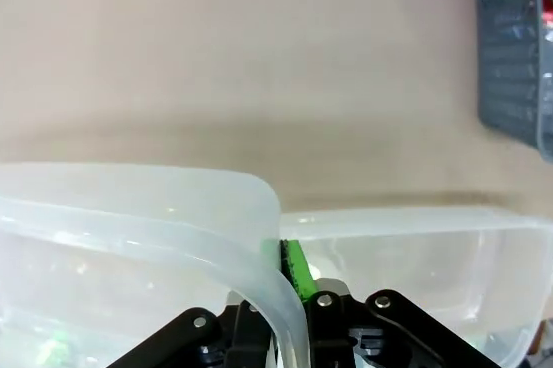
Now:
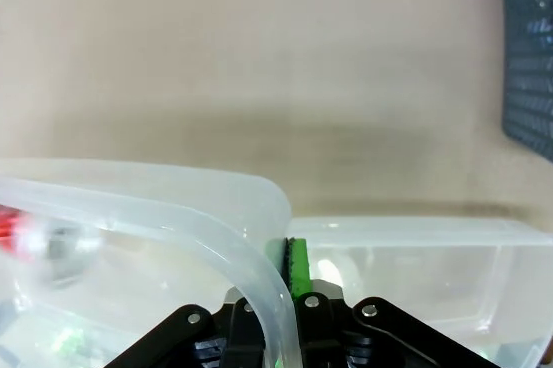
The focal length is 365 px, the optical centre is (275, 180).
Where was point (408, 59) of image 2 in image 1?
[384, 53]
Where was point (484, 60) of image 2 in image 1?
[458, 52]
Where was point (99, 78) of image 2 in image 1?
[78, 83]
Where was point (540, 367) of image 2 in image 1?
[527, 357]
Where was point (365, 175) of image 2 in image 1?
[346, 169]
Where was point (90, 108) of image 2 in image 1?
[69, 113]
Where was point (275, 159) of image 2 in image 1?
[256, 157]
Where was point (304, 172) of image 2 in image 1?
[286, 168]
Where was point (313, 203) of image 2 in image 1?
[296, 199]
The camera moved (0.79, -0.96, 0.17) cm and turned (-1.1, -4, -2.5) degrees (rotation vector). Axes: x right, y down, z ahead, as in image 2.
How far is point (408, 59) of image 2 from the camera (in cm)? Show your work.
Match in image 1: (384, 53)
Lens distortion: too large to triangulate
Depth by eye ≈ 32.4 cm
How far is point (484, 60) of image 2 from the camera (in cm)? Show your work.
Match in image 1: (458, 52)
Lens distortion: too large to triangulate
Depth by eye ≈ 31.4 cm
